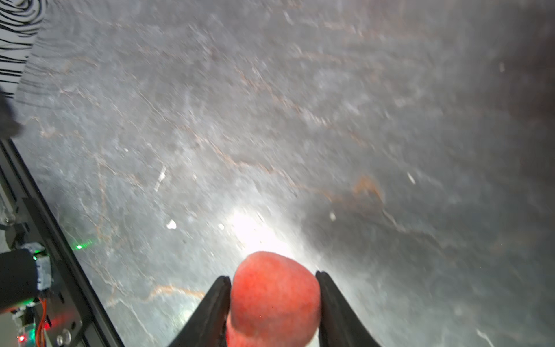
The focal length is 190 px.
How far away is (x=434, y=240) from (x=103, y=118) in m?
0.331

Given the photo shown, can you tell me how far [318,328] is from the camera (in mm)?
80

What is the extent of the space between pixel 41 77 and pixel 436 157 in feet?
1.581

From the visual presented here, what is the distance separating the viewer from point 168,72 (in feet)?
0.643

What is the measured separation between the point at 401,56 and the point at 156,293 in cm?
27.6

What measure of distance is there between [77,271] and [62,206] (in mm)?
82

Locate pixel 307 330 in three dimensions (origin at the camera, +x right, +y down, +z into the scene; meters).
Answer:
(0.013, 0.055, 0.072)

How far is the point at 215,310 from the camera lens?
2.79 inches

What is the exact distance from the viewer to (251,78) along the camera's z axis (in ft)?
0.534

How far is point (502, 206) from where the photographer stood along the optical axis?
0.348 feet

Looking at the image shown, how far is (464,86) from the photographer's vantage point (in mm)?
114

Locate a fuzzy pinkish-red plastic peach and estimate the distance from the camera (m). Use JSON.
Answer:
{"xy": [273, 297], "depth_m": 0.072}

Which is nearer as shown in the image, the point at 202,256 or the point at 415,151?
the point at 415,151

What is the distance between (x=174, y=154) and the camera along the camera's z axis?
189mm

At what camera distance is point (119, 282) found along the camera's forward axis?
21.1 centimetres

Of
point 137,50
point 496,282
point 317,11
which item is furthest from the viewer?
point 137,50

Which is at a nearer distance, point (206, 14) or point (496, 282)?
point (496, 282)

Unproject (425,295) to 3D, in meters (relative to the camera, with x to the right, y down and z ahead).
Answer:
(0.093, 0.069, 0.117)
